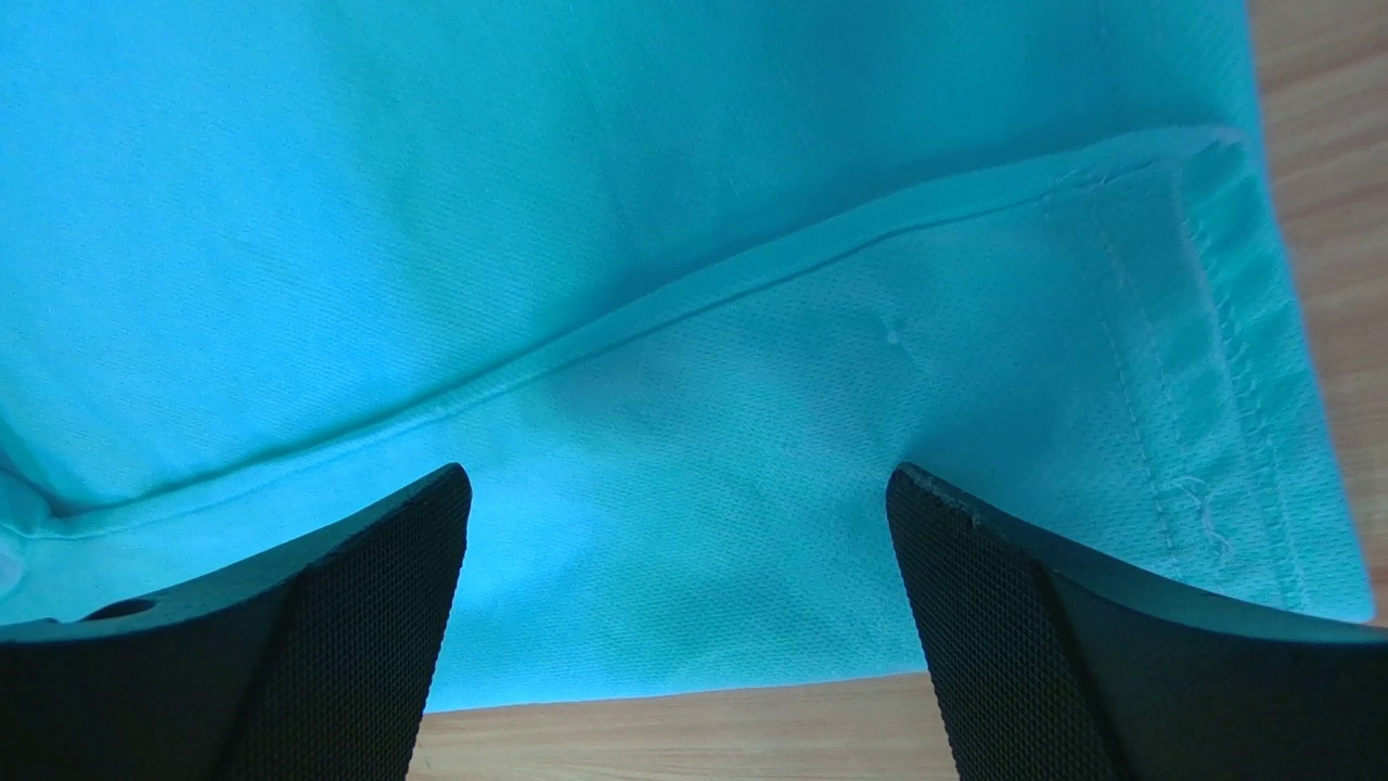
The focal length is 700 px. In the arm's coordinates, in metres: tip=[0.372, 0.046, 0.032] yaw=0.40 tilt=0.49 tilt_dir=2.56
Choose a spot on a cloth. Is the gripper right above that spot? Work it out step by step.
Cloth: at (677, 258)
Going straight down, the gripper lands at: (702, 432)
Gap right in the image: about -0.004 m
Gap up in the image: about 0.041 m
Image right, in the arm's axes = (cos(yaw), sin(yaw)) = (cos(0.40), sin(0.40)) = (0.921, 0.389)
Image up, in the arm's axes = (-sin(yaw), cos(yaw)) = (-0.389, 0.921)
Move = gap right * image right + gap up * image up = -0.004 * (0.921, 0.389) + 0.041 * (-0.389, 0.921) = (-0.020, 0.036) m
Goal = tip + move = (0.372, 0.046) + (-0.020, 0.036) = (0.352, 0.082) m
Distance to move = sqrt((-0.020)^2 + 0.036^2) = 0.041 m
Lined up (within 0.02 m)? 0.041 >= 0.02, so no
